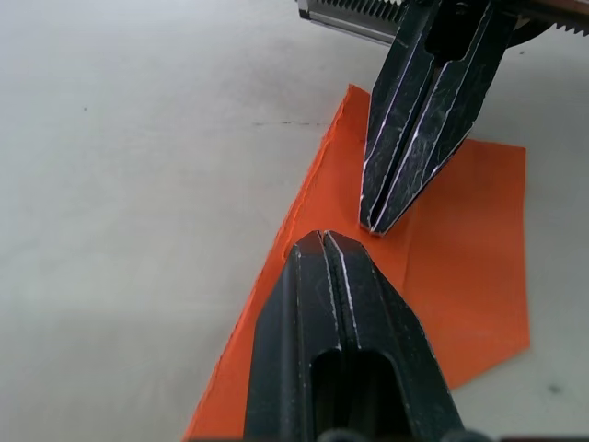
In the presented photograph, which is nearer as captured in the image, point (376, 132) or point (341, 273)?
point (341, 273)

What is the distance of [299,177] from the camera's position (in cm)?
12.4

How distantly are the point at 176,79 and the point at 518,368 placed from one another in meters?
0.156

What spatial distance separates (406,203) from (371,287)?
3.9cm

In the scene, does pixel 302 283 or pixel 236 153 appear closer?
pixel 302 283

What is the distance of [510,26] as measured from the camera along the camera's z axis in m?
0.096

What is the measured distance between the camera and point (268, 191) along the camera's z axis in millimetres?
120

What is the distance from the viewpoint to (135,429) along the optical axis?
0.255 ft

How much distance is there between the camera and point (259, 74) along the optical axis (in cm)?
15.3

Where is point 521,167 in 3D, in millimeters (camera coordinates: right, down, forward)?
(81, -19, 128)

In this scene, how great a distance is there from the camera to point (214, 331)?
3.71 inches

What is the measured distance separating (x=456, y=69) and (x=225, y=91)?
8.8 cm

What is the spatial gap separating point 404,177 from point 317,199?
26 millimetres

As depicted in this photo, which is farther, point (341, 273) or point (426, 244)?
point (426, 244)

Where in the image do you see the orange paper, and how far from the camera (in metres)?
[469,268], 0.103 metres

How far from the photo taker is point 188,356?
3.39 inches

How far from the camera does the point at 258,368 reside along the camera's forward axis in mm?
58

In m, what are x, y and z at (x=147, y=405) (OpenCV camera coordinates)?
(-0.033, 0.041, 0.079)
